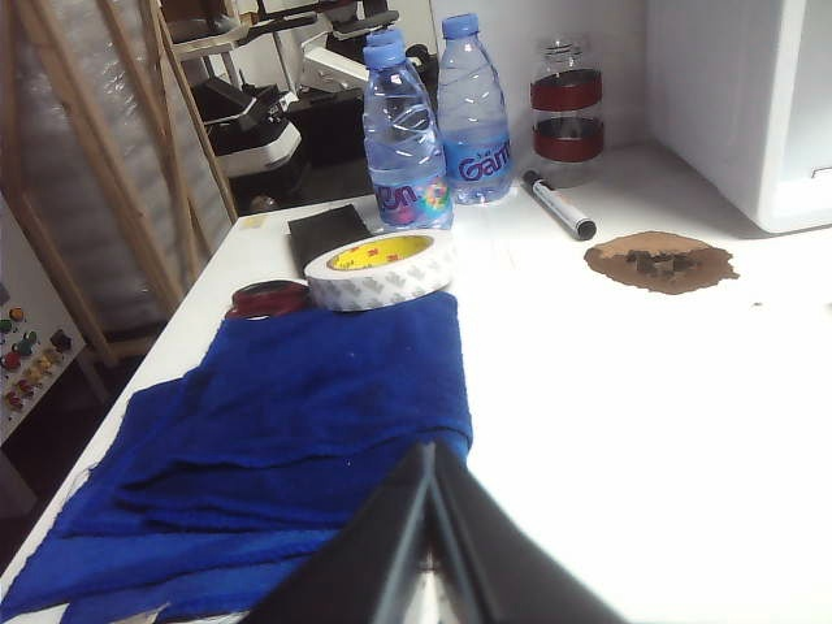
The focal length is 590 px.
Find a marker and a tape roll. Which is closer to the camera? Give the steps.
Marker: at (581, 226), depth ≈ 48.7 cm
Tape roll: at (388, 269), depth ≈ 41.6 cm
Comparison: 41.6 < 48.7
Closer: tape roll
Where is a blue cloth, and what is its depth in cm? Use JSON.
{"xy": [238, 464], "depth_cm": 33.0}
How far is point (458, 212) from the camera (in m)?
0.581
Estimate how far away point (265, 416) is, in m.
0.354
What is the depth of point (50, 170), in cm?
126.4
